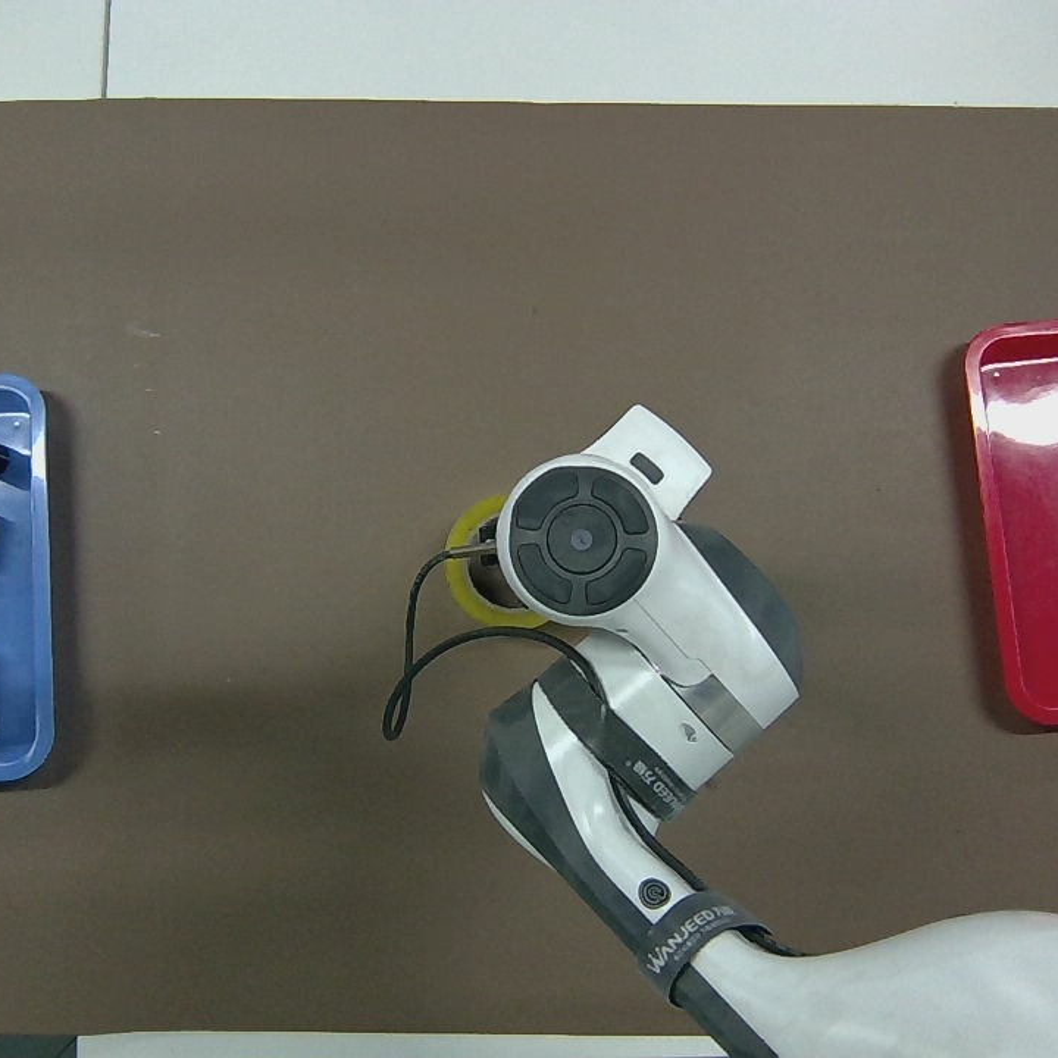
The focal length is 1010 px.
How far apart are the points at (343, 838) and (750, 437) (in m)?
0.48
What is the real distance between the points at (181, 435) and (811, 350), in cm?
55.2
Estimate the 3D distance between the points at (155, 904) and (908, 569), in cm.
68.2
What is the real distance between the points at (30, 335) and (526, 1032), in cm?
72.3
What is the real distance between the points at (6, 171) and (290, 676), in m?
0.51
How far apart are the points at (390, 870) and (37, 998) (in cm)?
29.7
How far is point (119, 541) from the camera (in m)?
0.85
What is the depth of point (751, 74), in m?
0.91
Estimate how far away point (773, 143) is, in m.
0.89
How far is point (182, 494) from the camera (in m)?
0.86
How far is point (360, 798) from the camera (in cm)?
83.5
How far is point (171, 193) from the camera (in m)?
0.89
